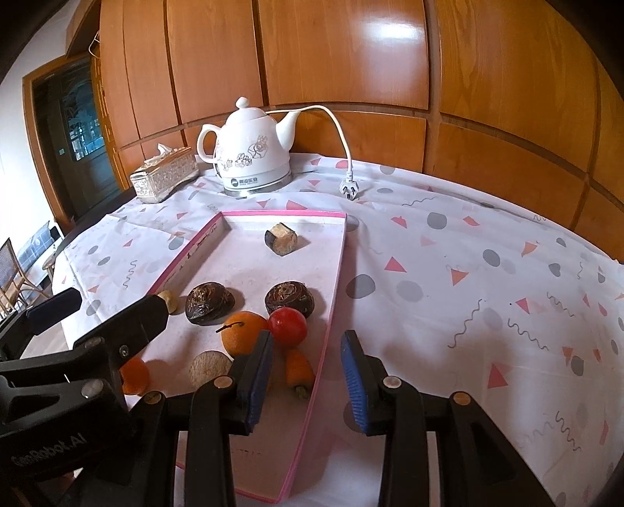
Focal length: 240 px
> For this image, is the camera closer to the point at x=451, y=377 or not, when compared with the point at x=511, y=238?
Options: Yes | No
Yes
> For this image, is the camera closer to the point at x=263, y=125 or not, when compared with the point at x=475, y=429?
Options: No | Yes
No
> For this image, is the camera closer to the point at x=198, y=188 or not, when compared with the point at x=380, y=144?
Options: No | Yes
No
> How far into the scene is the point at x=290, y=94, counting from the camera?
Options: 43.0 cm | 76.5 cm
43.0 cm
